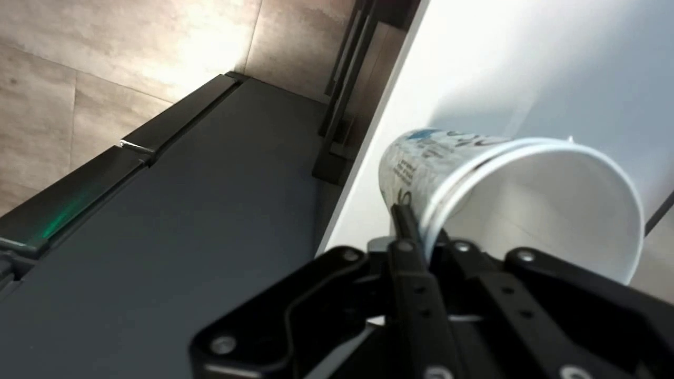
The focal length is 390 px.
Query: Which is the far one, the cups at 421,160 or point 11,168?
Result: Point 11,168
Query: How far is point 236,38 from me, looking through this camera (cm)?
Result: ~112.1 cm
Query: What is the depth value of point 393,139 (cm)?
Result: ~32.8 cm
Query: distance the cups at 421,160 and point 11,289
Answer in cm.
Result: ~36.6 cm
Query: Depth check: is point 383,208 in front of point 303,33 from the camera's point of view?
Result: Yes
Query: Can you measure point 11,168 to point 303,33 (cm)?
Result: ~109.4 cm
Query: how far away is point 274,146 from the camera in this shot
Answer in cm.
Result: ~77.8 cm
